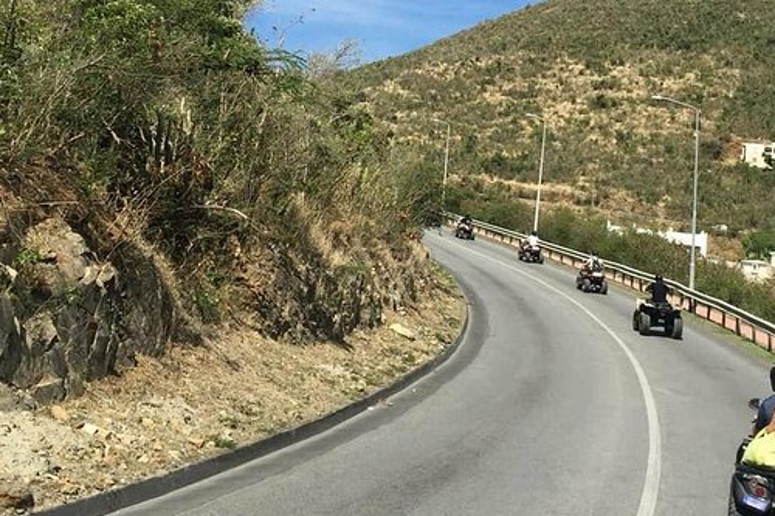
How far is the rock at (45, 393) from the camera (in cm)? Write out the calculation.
Edges: (30, 390), (65, 390)
Physical span ≈ 33.2 cm
Span in pixels = 65 - 30 = 35 px
Focal length ≈ 910 px
Distance = focal length × physical span / span in pixels = 910 × 33.2 / 35 = 863.2 cm
